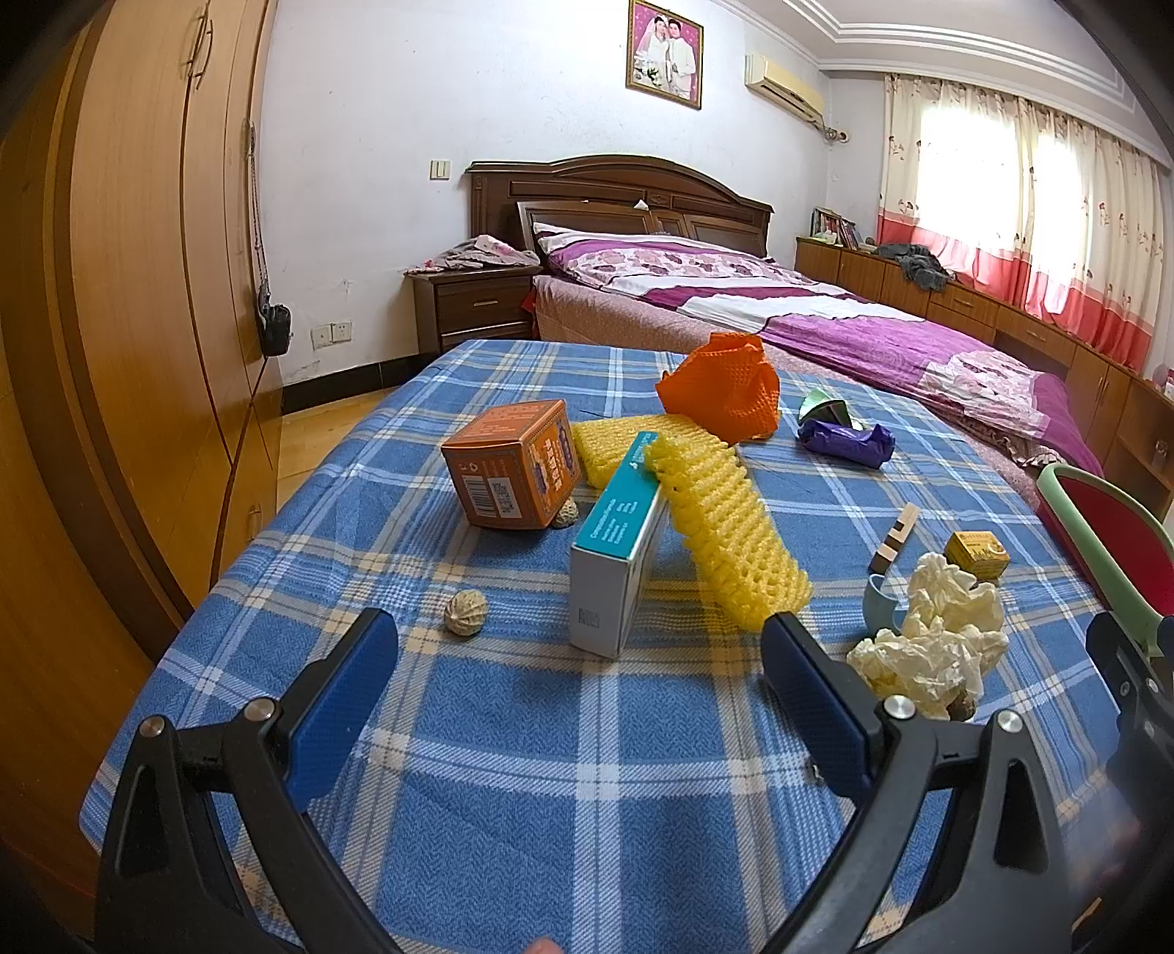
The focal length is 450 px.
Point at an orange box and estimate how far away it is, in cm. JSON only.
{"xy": [511, 464], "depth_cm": 18.7}
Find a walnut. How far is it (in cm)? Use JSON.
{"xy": [464, 613], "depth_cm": 15.9}
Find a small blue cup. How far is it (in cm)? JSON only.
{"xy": [879, 604], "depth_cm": 14.8}
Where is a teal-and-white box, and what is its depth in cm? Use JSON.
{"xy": [613, 562], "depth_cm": 13.1}
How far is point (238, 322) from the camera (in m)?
0.811
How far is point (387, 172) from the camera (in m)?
1.396
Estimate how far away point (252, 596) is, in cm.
15.9
